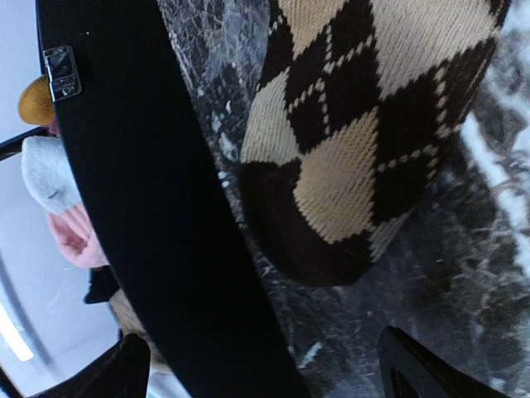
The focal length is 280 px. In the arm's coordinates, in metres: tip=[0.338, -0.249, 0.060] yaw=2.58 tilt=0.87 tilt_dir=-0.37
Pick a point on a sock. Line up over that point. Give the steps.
Sock: at (368, 83)
Spot straight below the gripper: (345, 283)
Gap right in the picture ≈ 0.000 m
Gap up in the picture ≈ 0.084 m
Picture right, in the arm's axes = (cos(yaw), sin(yaw)) = (cos(2.58), sin(2.58)) = (-0.846, 0.533)
Picture up, in the arm's axes = (-sin(yaw), cos(yaw)) = (-0.533, -0.846)
Move = gap right * picture right + gap up * picture up = 0.000 * (-0.846, 0.533) + 0.084 * (-0.533, -0.846) = (-0.045, -0.071) m
Goal = tip + move = (0.338, -0.249) + (-0.045, -0.071) = (0.293, -0.320) m
Length of the move = sqrt((-0.045)^2 + (-0.071)^2) = 0.084 m
Lined up before moving (within 0.02 m)? 0.084 >= 0.02, so no
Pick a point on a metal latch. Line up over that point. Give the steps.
Metal latch: at (60, 61)
Spot straight below the gripper: (345, 283)
Gap right in the picture ≈ -0.124 m
Gap up in the picture ≈ 0.099 m
Picture right, in the arm's axes = (cos(yaw), sin(yaw)) = (cos(2.58), sin(2.58)) = (-0.846, 0.533)
Picture up, in the arm's axes = (-sin(yaw), cos(yaw)) = (-0.533, -0.846)
Move = gap right * picture right + gap up * picture up = -0.124 * (-0.846, 0.533) + 0.099 * (-0.533, -0.846) = (0.052, -0.150) m
Goal = tip + move = (0.338, -0.249) + (0.052, -0.150) = (0.390, -0.399) m
Length of the move = sqrt(0.052^2 + (-0.150)^2) = 0.159 m
Lined up before moving (within 0.02 m)? 0.159 >= 0.02, so no
